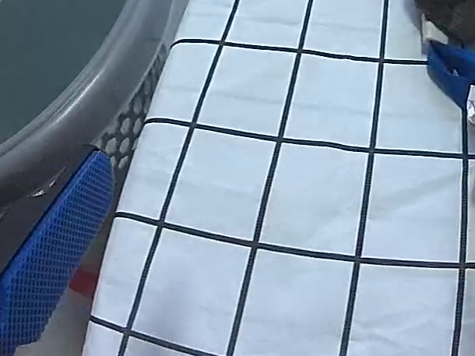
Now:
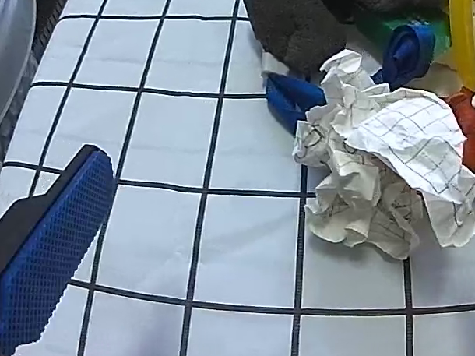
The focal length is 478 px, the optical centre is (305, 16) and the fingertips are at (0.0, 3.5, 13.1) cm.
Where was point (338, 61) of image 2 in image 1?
out of view
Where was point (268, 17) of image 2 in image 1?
out of view
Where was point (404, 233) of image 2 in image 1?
out of view
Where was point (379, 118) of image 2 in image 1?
out of view
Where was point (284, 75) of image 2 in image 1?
[445, 43]
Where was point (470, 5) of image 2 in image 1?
out of view
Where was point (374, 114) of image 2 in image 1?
out of view
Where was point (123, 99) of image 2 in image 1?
[282, 59]
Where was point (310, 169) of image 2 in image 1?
[473, 132]
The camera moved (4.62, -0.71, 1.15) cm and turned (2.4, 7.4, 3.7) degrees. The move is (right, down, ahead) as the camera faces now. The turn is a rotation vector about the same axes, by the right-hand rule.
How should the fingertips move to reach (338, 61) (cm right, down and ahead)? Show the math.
In image 1: out of view, so can't triangulate
Depth ≈ 16.7 cm
Right of the camera = (x - centre x) * depth / focal length = (338 - 305) * 16.7 / 478 = 1.2 cm
Down from the camera = (y - centre y) * depth / focal length = (61 - 16) * 16.7 / 478 = 1.6 cm
Offset = (right, down, depth) - fingertips = (1.2, 1.6, 16.7) - (0.0, 3.5, 13.1) = (1.2, -1.9, 3.6) cm
If I closed now, would that point be between the fingertips? no
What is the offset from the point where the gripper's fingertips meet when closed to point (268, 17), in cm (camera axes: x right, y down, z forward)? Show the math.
In image 1: out of view, so can't triangulate
Depth ≈ 21.0 cm
Right of the camera = (x - centre x) * depth / focal length = (268 - 305) * 21.0 / 478 = -1.6 cm
Down from the camera = (y - centre y) * depth / focal length = (17 - 16) * 21.0 / 478 = 0.0 cm
Offset = (right, down, depth) - fingertips = (-1.6, 0.0, 21.0) - (0.0, 3.5, 13.1) = (-1.6, -3.5, 7.9) cm
If I closed now, would that point be between the fingertips? no
